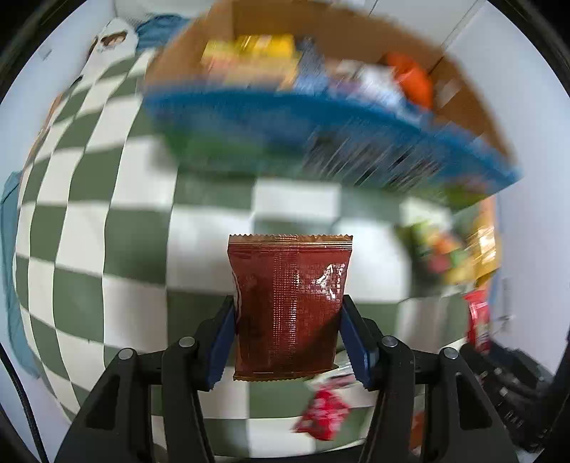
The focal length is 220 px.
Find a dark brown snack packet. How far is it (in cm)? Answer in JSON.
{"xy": [289, 306], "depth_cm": 10.4}
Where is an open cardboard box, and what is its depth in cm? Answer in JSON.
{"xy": [321, 71], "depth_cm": 19.6}
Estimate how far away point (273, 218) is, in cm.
20.6
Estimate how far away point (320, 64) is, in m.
0.195
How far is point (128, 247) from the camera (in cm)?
17.8
